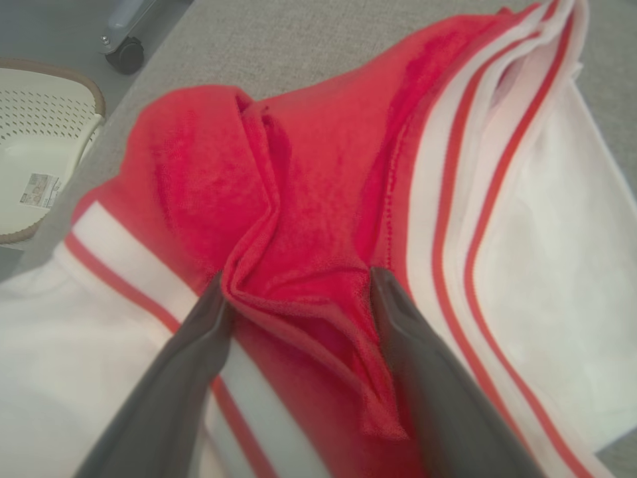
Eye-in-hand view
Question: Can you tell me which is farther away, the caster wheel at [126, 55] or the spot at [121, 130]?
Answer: The caster wheel at [126, 55]

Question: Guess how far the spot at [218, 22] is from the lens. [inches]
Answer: 7.0in

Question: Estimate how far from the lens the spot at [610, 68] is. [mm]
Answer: 174mm

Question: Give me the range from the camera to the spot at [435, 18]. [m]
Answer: 0.176m

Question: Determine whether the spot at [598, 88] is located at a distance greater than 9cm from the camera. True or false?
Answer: True

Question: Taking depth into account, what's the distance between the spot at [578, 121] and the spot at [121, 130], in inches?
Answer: 8.7in

